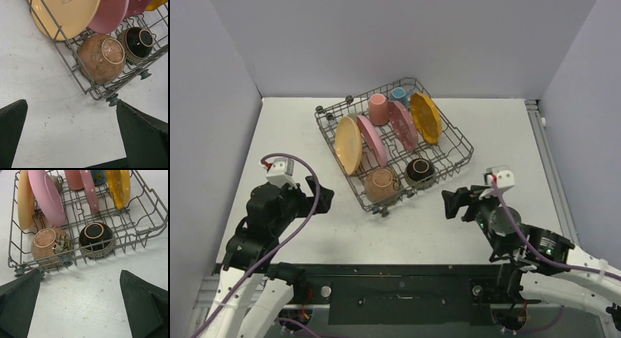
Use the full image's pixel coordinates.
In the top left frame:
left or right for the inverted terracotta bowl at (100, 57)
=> With the gripper as reference, the inverted terracotta bowl at (100, 57) sits to the right.
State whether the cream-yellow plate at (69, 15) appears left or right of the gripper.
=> Relative to the gripper, the cream-yellow plate at (69, 15) is on the left.
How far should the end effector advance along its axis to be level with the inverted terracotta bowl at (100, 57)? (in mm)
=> Counting only the direction the gripper points, the inverted terracotta bowl at (100, 57) is ahead of the jaw tips by 185 mm.
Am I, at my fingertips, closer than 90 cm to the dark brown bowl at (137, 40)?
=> yes
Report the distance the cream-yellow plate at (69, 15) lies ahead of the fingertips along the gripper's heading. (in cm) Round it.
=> The along-axis distance from the fingertips to the cream-yellow plate at (69, 15) works out to 25 cm.
